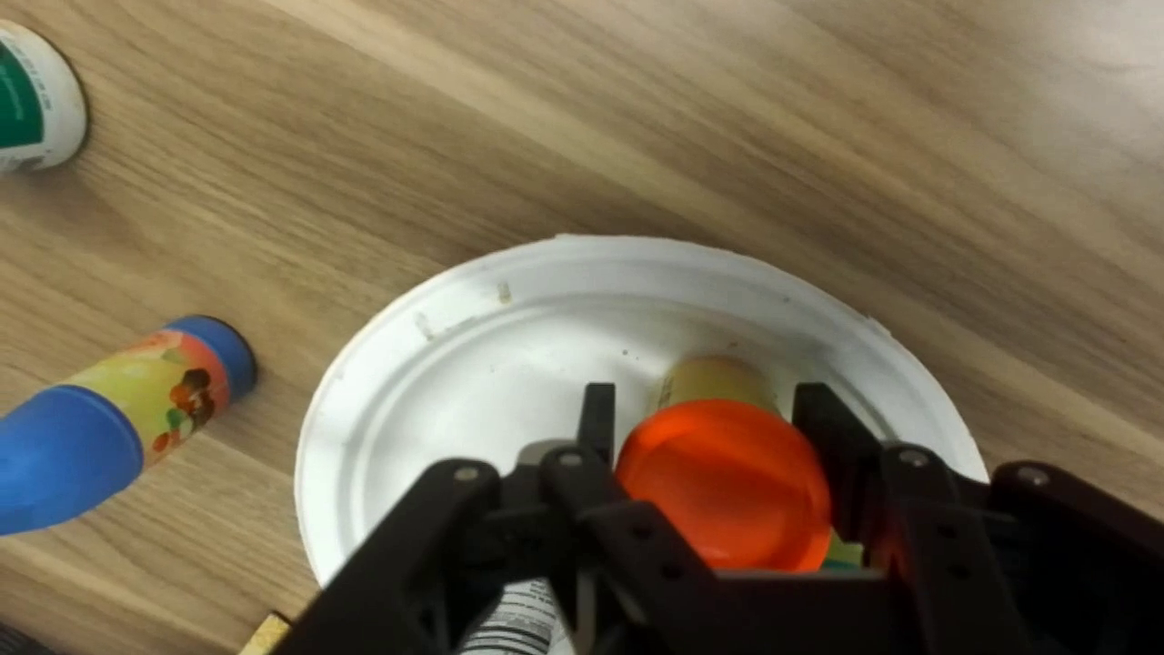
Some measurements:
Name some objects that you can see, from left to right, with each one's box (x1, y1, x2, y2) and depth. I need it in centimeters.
- white and green bottle: [0, 20, 87, 176]; 18.6 cm
- blue and yellow bottle: [0, 316, 256, 535]; 16.7 cm
- white oval plate: [296, 236, 987, 584]; 20.4 cm

